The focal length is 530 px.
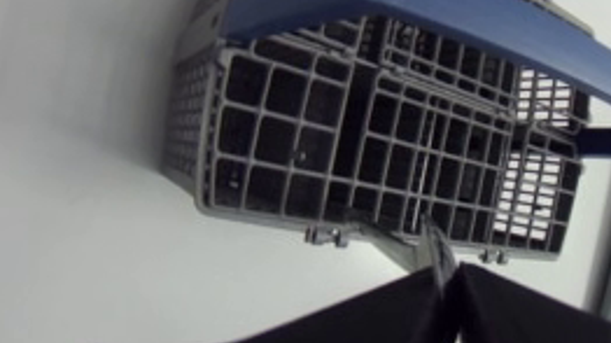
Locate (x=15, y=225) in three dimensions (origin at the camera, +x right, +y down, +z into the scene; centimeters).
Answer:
(-17.1, 3.2, 27.3)

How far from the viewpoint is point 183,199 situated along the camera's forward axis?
31.5 cm

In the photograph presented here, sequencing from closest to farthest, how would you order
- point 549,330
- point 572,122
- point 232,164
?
point 549,330 → point 232,164 → point 572,122

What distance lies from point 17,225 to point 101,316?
7.2 cm

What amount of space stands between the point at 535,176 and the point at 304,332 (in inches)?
10.30

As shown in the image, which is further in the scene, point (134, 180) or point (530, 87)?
point (134, 180)

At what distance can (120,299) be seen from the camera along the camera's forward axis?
302mm

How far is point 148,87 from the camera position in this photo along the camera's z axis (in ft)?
0.99

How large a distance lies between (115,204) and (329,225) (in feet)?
0.48

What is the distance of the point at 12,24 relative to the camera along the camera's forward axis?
0.860 feet

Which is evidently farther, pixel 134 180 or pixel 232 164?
pixel 134 180

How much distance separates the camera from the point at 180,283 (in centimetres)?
31.8

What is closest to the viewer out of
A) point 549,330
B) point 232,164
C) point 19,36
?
point 549,330

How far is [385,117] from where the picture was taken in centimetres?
23.1

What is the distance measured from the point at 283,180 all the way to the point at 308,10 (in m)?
0.09

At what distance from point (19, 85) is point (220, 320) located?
186 mm

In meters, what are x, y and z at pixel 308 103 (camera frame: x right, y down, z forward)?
(0.001, -0.027, 0.216)

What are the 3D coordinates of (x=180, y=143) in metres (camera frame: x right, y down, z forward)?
(-0.060, -0.012, 0.247)

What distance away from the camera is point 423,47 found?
24.0cm

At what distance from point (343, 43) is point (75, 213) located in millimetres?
184

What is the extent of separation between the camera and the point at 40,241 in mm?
280

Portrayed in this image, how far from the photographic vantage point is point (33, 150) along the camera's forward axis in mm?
275

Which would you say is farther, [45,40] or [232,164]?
[45,40]
